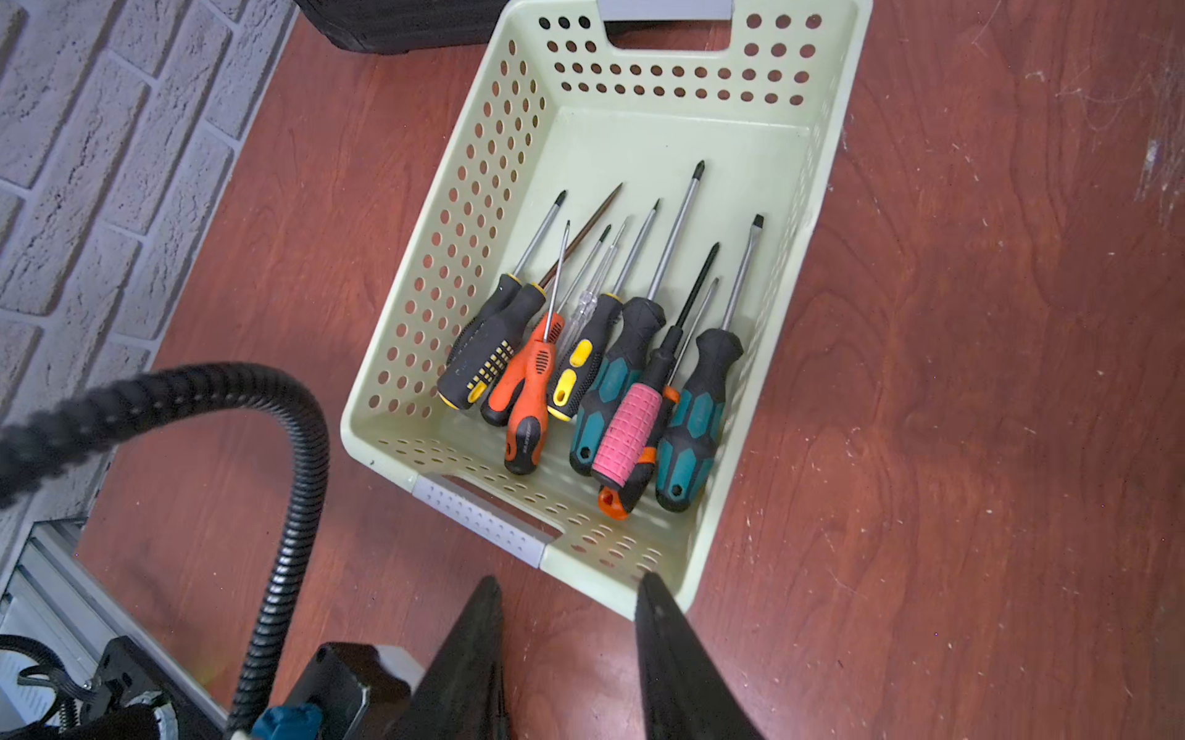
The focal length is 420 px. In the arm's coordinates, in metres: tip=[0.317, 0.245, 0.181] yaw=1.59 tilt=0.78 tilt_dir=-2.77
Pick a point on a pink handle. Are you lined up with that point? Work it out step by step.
Pink handle: at (623, 443)
Spot straight below the gripper: (671, 529)
Gap right in the picture ≈ -0.019 m
Gap up in the picture ≈ 0.044 m
Picture right, in the arm's axes = (cos(yaw), sin(yaw)) = (cos(1.59), sin(1.59)) = (-0.019, 1.000)
Picture up, in the arm's axes = (-sin(yaw), cos(yaw)) = (-1.000, -0.019)
Move = gap right × picture right + gap up × picture up = -0.019 × (-0.019, 1.000) + 0.044 × (-1.000, -0.019) = (-0.044, -0.020) m
Target = tip + move = (0.317, 0.245) + (-0.044, -0.020) = (0.273, 0.225) m
Length of the move = √((-0.044)² + (-0.020)²) = 0.048 m
Lined up (within 0.02 m)? 0.048 ≥ 0.02, so no
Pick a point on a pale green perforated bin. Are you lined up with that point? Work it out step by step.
Pale green perforated bin: at (582, 114)
Spot straight below the gripper: (671, 529)
Gap right in the picture ≈ -0.055 m
Gap up in the picture ≈ 0.290 m
Picture right, in the arm's axes = (cos(yaw), sin(yaw)) = (cos(1.59), sin(1.59)) = (-0.019, 1.000)
Picture up, in the arm's axes = (-sin(yaw), cos(yaw)) = (-1.000, -0.019)
Move = gap right × picture right + gap up × picture up = -0.055 × (-0.019, 1.000) + 0.290 × (-1.000, -0.019) = (-0.289, -0.061) m
Target = tip + move = (0.317, 0.245) + (-0.289, -0.061) = (0.028, 0.184) m
Length of the move = √((-0.289)² + (-0.061)²) = 0.295 m
Lined up (within 0.02 m)? 0.295 ≥ 0.02, so no
